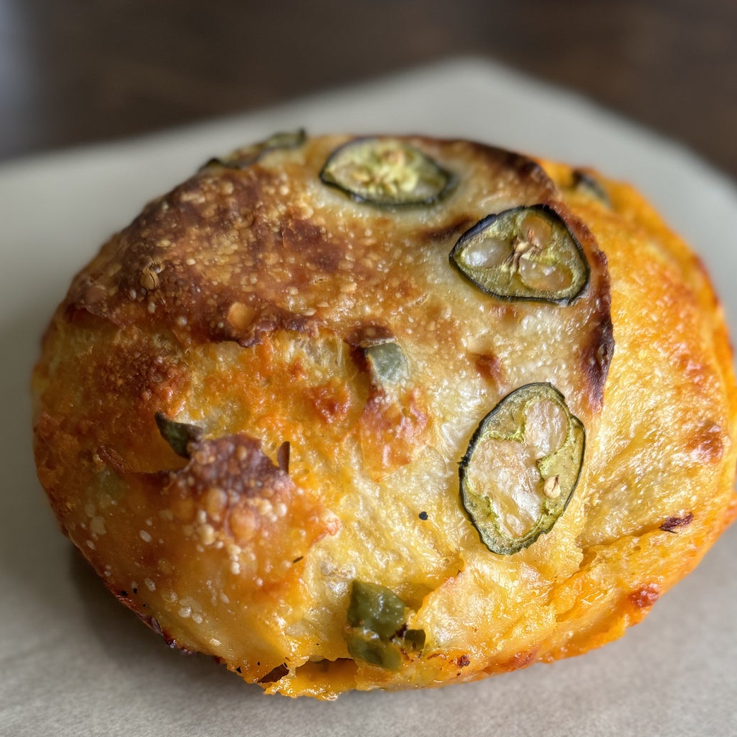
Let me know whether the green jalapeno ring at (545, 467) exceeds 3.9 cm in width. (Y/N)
N
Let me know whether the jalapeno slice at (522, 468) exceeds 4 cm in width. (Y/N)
N
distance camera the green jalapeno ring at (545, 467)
24.9 cm
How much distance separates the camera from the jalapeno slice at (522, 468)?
25.0 cm
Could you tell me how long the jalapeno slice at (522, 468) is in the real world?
2.7 cm
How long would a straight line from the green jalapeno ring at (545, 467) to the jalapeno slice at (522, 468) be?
0.3 cm
